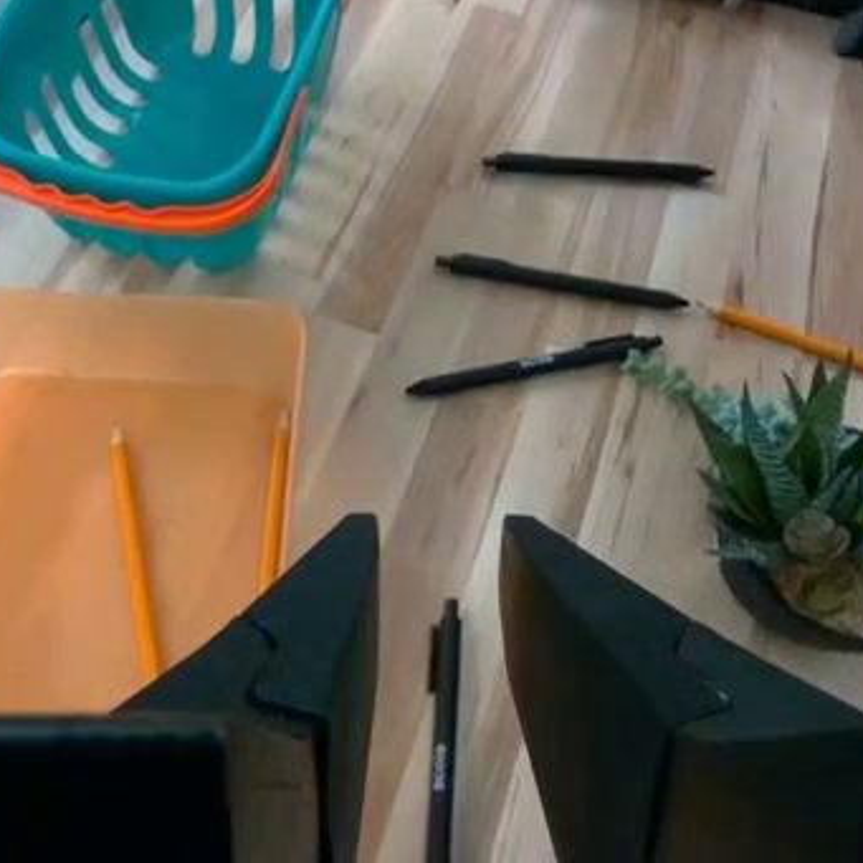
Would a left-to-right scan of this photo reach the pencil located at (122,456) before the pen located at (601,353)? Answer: Yes
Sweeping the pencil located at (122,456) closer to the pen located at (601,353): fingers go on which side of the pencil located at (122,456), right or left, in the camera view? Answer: Left
